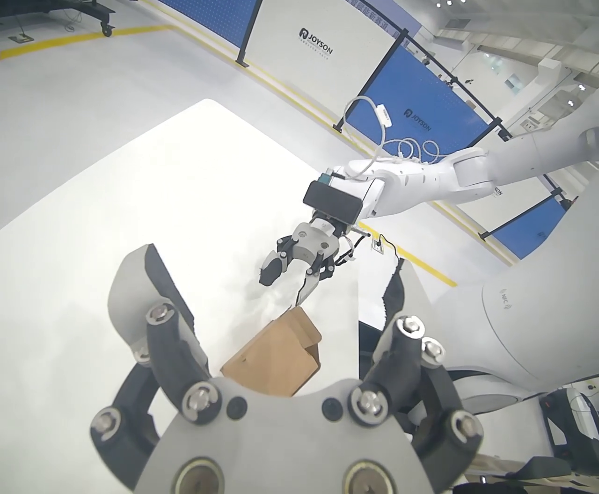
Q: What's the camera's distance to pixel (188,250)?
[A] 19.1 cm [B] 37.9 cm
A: B
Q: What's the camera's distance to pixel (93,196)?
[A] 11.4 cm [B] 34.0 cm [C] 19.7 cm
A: B
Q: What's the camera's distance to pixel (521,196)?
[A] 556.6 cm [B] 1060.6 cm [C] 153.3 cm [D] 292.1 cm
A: D
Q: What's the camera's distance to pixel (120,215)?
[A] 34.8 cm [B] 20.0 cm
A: A
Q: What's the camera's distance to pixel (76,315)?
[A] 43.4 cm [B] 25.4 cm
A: B
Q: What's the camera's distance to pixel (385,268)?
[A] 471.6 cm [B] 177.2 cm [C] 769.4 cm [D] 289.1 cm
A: B
